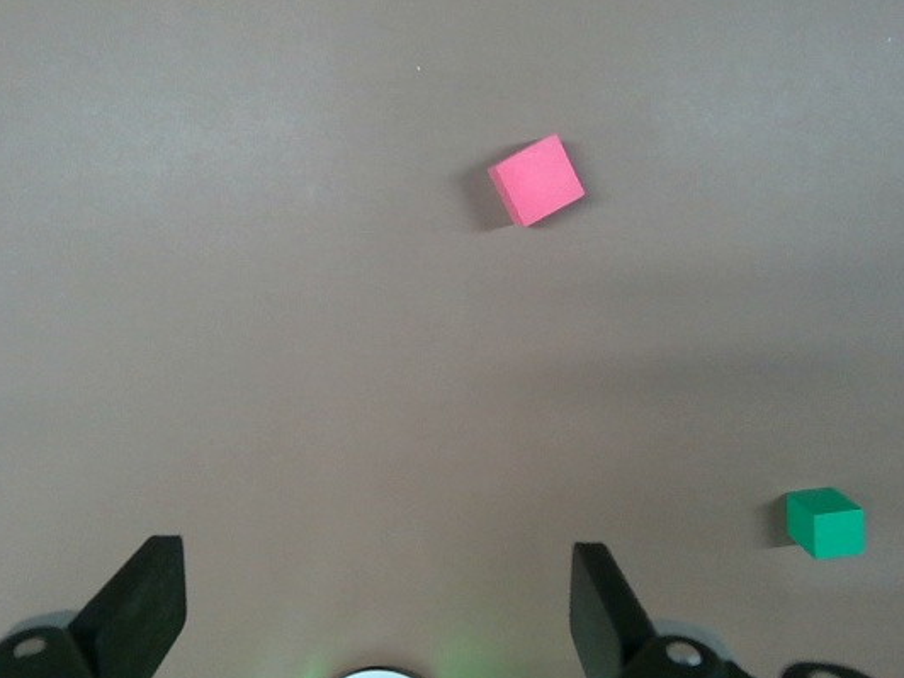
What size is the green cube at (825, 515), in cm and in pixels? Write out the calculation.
Actual span ≈ 7.1 cm
Endpoints: (825, 488), (825, 558)
Span in pixels = 558 - 488 = 70 px
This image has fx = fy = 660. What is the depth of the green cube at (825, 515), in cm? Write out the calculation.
Depth = focal length * actual span / span in pixels = 660 * 7.1 / 70 = 66.9 cm
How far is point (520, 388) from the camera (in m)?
0.667
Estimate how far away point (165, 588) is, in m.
0.140
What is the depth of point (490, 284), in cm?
64.5
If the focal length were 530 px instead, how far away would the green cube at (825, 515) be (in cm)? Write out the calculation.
Depth = focal length * actual span / span in pixels = 530 * 7.1 / 70 = 53.8 cm
